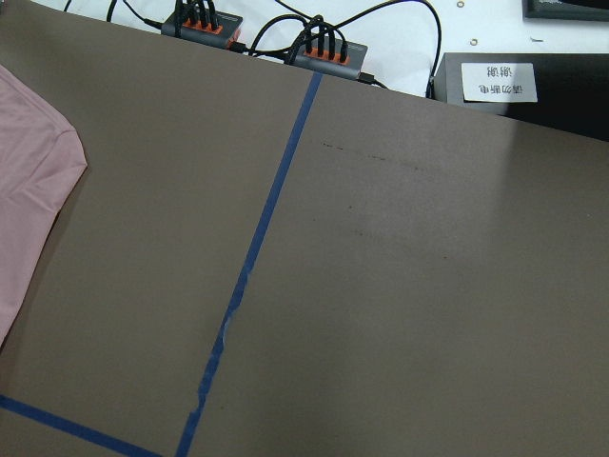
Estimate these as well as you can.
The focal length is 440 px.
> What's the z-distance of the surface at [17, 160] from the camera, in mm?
About 460 mm.
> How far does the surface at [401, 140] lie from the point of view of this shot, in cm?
About 45 cm.
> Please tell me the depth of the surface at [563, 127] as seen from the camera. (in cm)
About 48 cm.
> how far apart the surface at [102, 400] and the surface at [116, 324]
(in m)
About 0.07 m.
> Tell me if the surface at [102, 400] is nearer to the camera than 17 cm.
No.
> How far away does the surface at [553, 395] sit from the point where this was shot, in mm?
About 376 mm.
